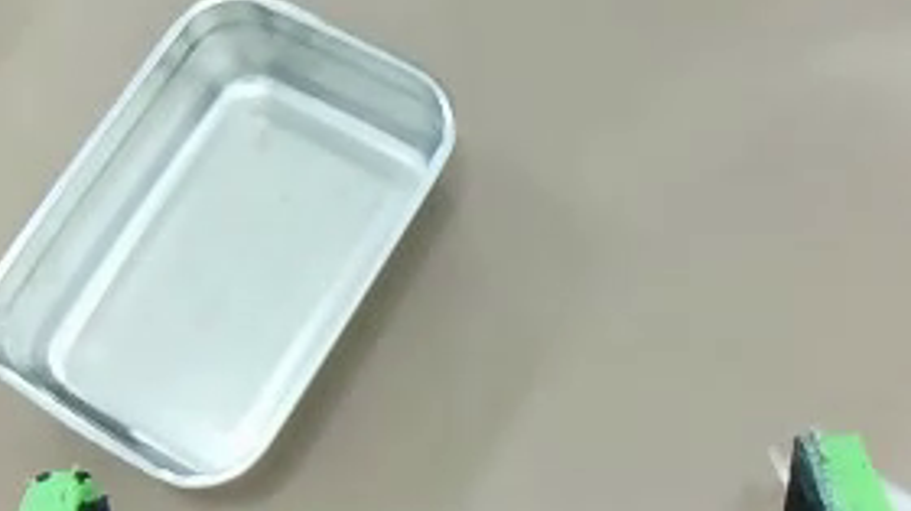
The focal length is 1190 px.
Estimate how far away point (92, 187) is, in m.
0.49
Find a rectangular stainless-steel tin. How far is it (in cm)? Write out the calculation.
Position in the image: (193, 265)
Edges: (85, 432), (338, 34)
Apparent size = sqrt((338 - 85)**2 + (432 - 34)**2) = 472 px
Real size ~ 19.1 cm
Distance = focal length * real size / apparent size = 1190 * 19.1 / 472 = 48.2 cm
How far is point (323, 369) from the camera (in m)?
0.47
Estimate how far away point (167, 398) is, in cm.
46.9
